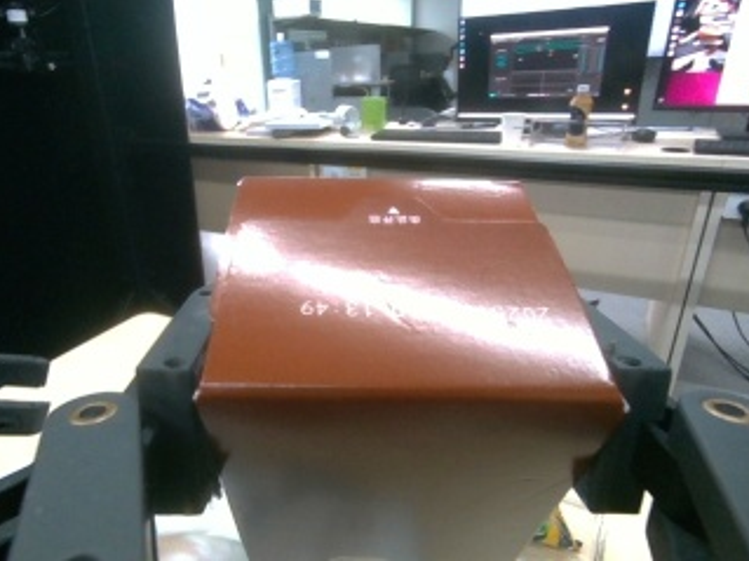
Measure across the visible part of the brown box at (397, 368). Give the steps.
True size ≈ 5.5 cm
Edge pixels: (203, 368), (609, 368)
Size in the image = 609 - 203 = 406 px
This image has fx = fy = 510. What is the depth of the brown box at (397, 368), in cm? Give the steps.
Depth = focal length * true size / size in the image = 510 * 5.5 / 406 = 6.9 cm
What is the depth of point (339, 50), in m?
3.893
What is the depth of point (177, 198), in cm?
151.4
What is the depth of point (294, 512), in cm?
8.8
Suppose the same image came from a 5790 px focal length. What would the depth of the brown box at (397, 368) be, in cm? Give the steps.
Depth = focal length * true size / size in the image = 5790 * 5.5 / 406 = 78.4 cm
